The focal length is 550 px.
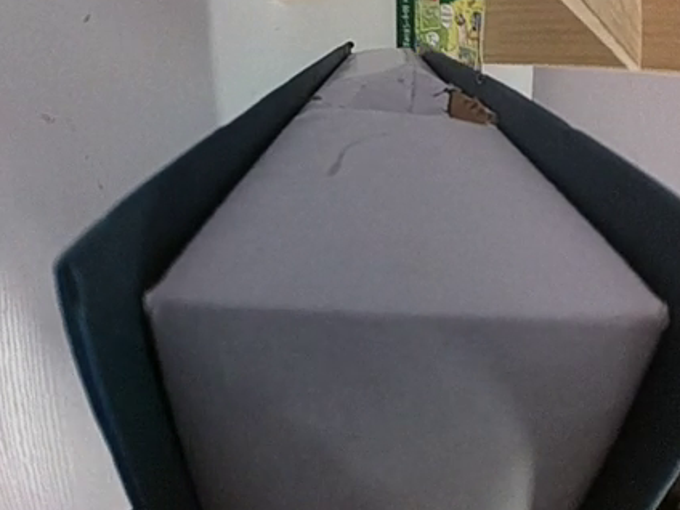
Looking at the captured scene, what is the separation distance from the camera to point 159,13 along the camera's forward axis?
1.020ft

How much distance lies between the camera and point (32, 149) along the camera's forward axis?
0.266 m

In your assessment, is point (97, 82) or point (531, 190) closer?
point (531, 190)

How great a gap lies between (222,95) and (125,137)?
0.271 ft

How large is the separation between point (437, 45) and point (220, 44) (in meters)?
0.270

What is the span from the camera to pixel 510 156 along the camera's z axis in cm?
8.3

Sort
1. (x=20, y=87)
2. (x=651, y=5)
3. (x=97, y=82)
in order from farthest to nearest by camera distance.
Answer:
(x=651, y=5), (x=97, y=82), (x=20, y=87)

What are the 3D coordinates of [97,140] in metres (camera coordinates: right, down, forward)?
(-0.144, -0.066, 0.298)

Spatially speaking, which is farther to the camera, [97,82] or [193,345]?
[97,82]

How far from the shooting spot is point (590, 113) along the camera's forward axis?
0.843 m

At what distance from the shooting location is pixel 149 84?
0.318 meters

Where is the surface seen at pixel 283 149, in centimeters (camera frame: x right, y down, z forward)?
(-0.9, -1.6, 8.4)

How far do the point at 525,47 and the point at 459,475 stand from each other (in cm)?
68.7

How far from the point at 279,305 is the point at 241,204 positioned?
21 mm

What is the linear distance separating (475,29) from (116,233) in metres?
0.623

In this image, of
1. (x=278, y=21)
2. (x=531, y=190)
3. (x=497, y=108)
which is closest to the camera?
(x=531, y=190)

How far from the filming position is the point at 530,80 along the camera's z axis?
0.841m

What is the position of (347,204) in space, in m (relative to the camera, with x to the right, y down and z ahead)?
(0.001, -0.006, 0.066)

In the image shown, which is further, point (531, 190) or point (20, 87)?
point (20, 87)

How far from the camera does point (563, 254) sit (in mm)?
56

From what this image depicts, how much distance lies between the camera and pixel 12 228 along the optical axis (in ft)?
0.868

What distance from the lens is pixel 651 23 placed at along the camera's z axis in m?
0.532
